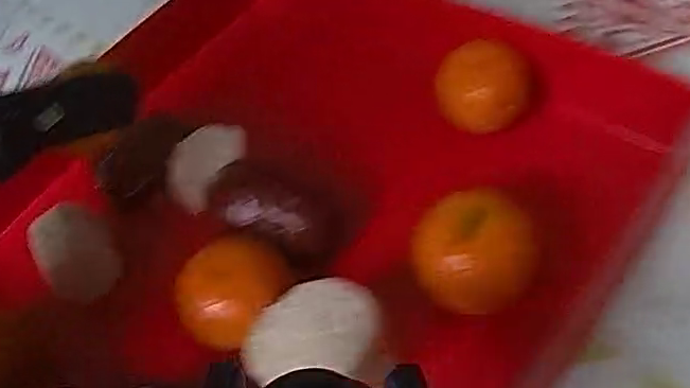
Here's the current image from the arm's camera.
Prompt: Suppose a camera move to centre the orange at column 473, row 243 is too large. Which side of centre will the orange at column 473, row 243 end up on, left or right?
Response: left

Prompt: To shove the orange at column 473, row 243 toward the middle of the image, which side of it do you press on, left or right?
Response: right

